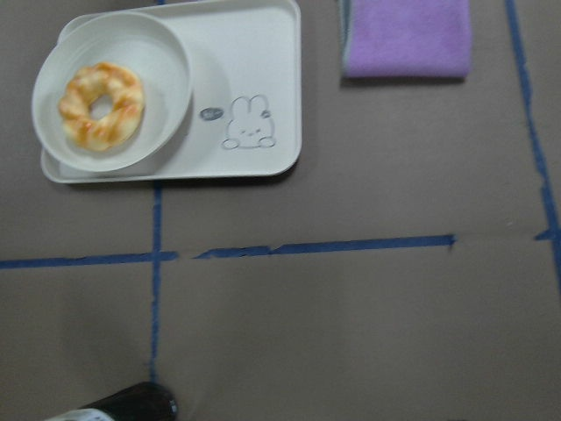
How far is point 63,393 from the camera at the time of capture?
428 mm

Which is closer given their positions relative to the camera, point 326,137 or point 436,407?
point 436,407

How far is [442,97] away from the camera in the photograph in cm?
42.4

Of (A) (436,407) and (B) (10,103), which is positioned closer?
(A) (436,407)

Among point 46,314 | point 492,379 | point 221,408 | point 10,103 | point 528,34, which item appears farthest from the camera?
point 10,103

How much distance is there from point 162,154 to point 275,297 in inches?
8.12

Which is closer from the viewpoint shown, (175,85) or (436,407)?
(436,407)

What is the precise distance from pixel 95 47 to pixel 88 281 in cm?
28.3

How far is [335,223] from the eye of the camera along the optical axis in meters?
0.415

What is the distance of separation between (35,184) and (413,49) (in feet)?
1.510

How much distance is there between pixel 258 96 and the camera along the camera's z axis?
459 mm

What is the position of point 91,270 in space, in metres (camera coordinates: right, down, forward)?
(-0.212, 0.068, 0.452)

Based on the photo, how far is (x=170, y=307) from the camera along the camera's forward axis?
427 mm

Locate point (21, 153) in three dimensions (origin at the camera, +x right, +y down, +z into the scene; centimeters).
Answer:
(-32.2, -6.9, 50.1)

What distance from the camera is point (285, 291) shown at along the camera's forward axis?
41.0 cm

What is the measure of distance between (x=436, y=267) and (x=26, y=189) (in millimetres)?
475

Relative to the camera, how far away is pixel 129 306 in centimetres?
43.5

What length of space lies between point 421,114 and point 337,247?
0.165 meters

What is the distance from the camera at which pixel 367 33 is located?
0.441 m

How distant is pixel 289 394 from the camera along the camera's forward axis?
389 millimetres

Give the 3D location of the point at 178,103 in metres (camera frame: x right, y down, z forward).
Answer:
(-0.119, -0.121, 0.466)

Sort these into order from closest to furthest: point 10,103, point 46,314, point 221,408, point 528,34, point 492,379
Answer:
point 492,379, point 221,408, point 528,34, point 46,314, point 10,103

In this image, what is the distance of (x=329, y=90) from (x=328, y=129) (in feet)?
0.149
